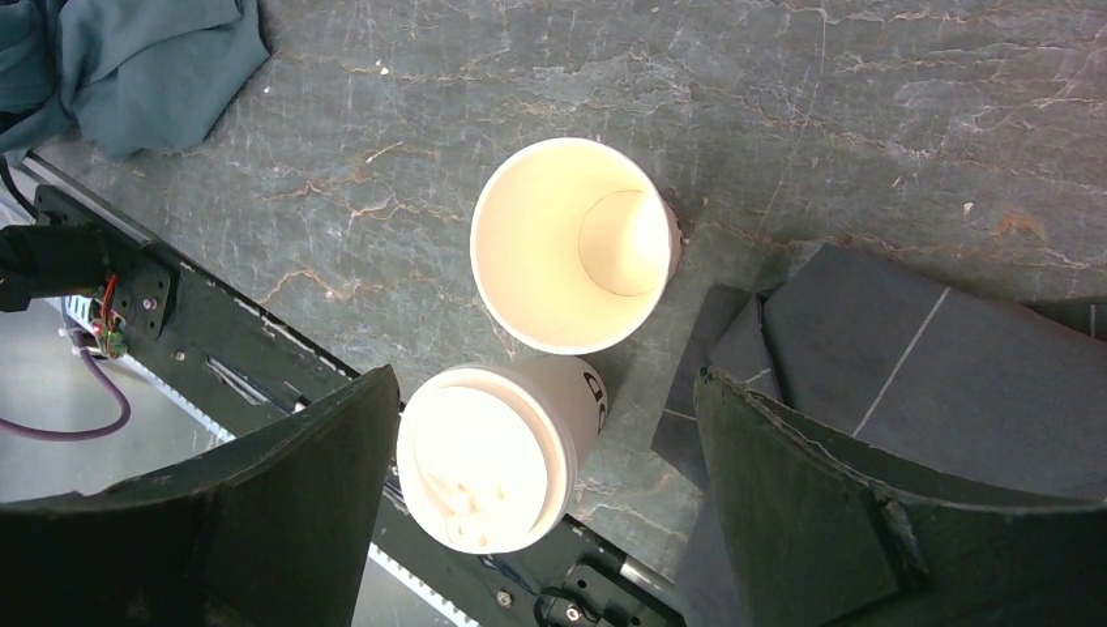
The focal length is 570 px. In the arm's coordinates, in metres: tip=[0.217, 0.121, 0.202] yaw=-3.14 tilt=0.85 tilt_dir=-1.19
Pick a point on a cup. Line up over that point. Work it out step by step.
Cup: pixel (501, 423)
Spot straight below the gripper: (625, 335)
Gap right in the picture ≈ -0.053 m
Gap up in the picture ≈ -0.041 m
Picture right, in the arm's axes = (cos(yaw), sin(yaw)) = (cos(-3.14), sin(-3.14)) = (-1.000, -0.002)
Picture up, in the arm's axes = (-sin(yaw), cos(yaw)) = (0.002, -1.000)
Move = gap right × picture right + gap up × picture up = -0.053 × (-1.000, -0.002) + (-0.041) × (0.002, -1.000) = (0.053, 0.041) m
Goal = tip + move = (0.217, 0.121) + (0.053, 0.041) = (0.270, 0.162) m
Length of the move = √(0.053² + 0.041²) = 0.067 m
Lined up already (within 0.02 m)? 0.067 ≥ 0.02, so no
